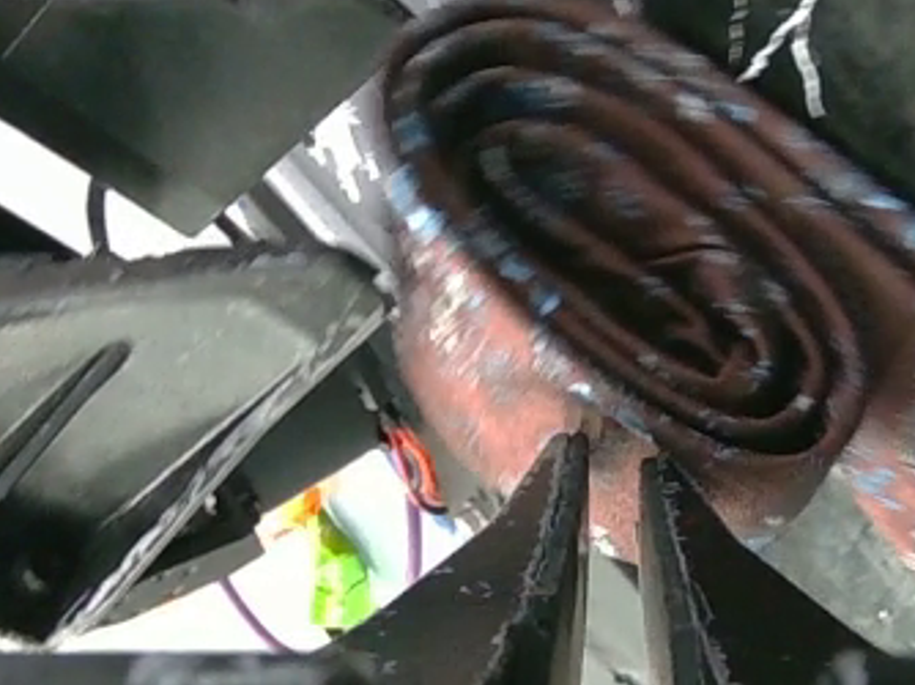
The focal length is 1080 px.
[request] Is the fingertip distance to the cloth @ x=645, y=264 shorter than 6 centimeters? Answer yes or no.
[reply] yes
